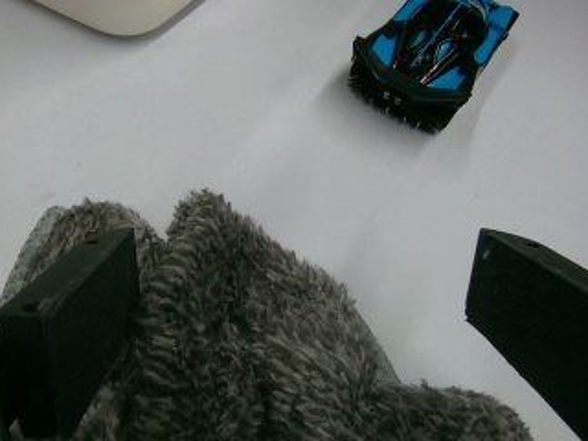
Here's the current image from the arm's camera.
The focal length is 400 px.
Operator: Work out which of the surface at x=368, y=359 and the surface at x=449, y=120 is closer to the camera.
Robot: surface at x=368, y=359
Operator: Work out which of the surface at x=495, y=138 and the surface at x=557, y=344 is closer to the camera.
Robot: surface at x=557, y=344
Operator: Work out which of the surface at x=577, y=394 and the surface at x=28, y=67 is closer to the camera.
Robot: surface at x=577, y=394
